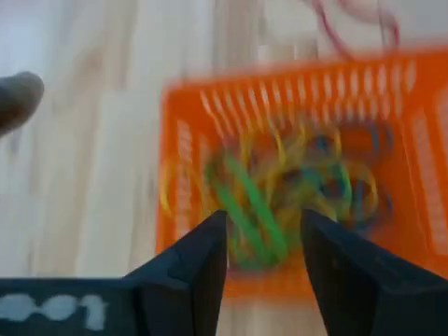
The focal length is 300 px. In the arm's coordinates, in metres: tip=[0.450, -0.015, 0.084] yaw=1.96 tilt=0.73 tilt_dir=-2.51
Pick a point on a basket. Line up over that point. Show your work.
Basket: pixel (410, 89)
Spot straight below the gripper: (281, 243)
Offset right in the image ≈ 0.076 m
Offset up in the image ≈ 0.079 m
Image right, in the arm's axes = (cos(yaw), sin(yaw)) = (cos(1.96), sin(1.96)) = (-0.379, 0.925)
Image up, in the arm's axes = (-sin(yaw), cos(yaw)) = (-0.925, -0.379)
Move = offset right × image right + offset up × image up = 0.076 × (-0.379, 0.925) + 0.079 × (-0.925, -0.379) = (-0.102, 0.040) m
New position = tip + move = (0.450, -0.015) + (-0.102, 0.040) = (0.348, 0.025) m
Distance to move = √((-0.102)² + 0.040²) = 0.110 m
Lined up before moving (within 0.02 m)? 0.110 ≥ 0.02, so no
